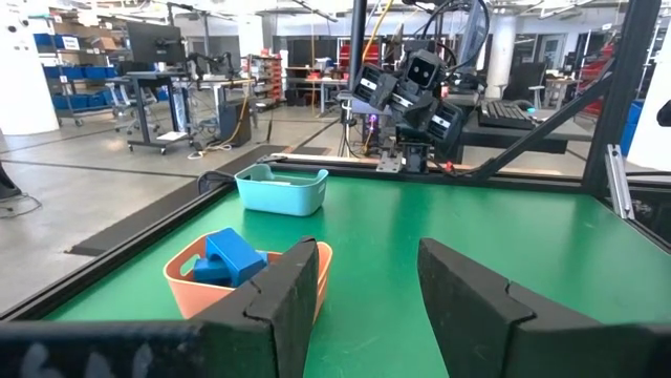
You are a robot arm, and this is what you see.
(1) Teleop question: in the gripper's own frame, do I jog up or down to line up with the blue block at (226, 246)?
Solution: Down.
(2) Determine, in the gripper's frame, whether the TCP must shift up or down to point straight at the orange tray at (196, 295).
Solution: Down.
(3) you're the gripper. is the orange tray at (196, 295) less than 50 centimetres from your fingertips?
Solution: Yep.
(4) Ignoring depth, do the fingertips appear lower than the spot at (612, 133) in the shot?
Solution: Yep.
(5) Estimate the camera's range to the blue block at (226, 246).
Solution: About 34.9 centimetres.
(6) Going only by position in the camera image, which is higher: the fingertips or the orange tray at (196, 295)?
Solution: The fingertips.
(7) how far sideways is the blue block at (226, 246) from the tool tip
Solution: Left 12.6 centimetres.
